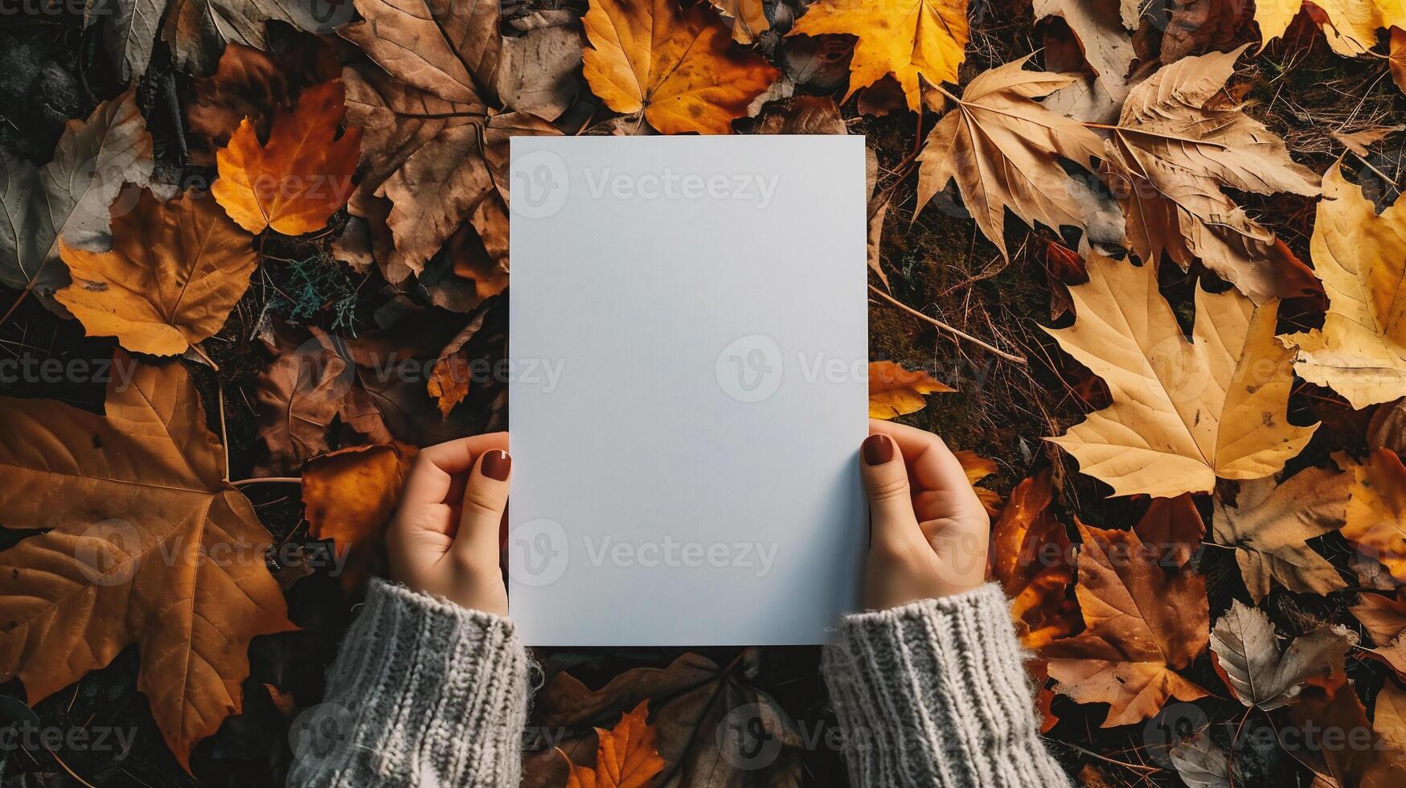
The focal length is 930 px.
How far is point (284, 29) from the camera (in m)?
0.418
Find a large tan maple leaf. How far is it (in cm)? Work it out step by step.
Location: (1194, 174)
Endpoints: (1149, 78), (1267, 297)
Span in the image = √((1267 − 1149)² + (297 − 78)²) = 249 px
True span ≈ 11.8 cm
Distance from the camera = focal length × true span / span in the image = 930 × 11.8 / 249 = 44.1 cm
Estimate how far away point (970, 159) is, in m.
0.437
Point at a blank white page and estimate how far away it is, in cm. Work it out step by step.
Location: (685, 388)
Endpoints: (681, 642), (694, 140)
Span in the image = √((694 − 681)² + (642 − 140)²) = 502 px
True span ≈ 22.0 cm
Distance from the camera = focal length × true span / span in the image = 930 × 22.0 / 502 = 40.8 cm
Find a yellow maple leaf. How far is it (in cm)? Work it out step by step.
Location: (1178, 387)
Endpoints: (1071, 297), (1276, 469)
Span in the image = √((1276 − 1071)² + (469 − 297)²) = 268 px
True span ≈ 12.1 cm
Distance from the camera = focal length × true span / span in the image = 930 × 12.1 / 268 = 42.0 cm
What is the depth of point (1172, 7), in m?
0.449
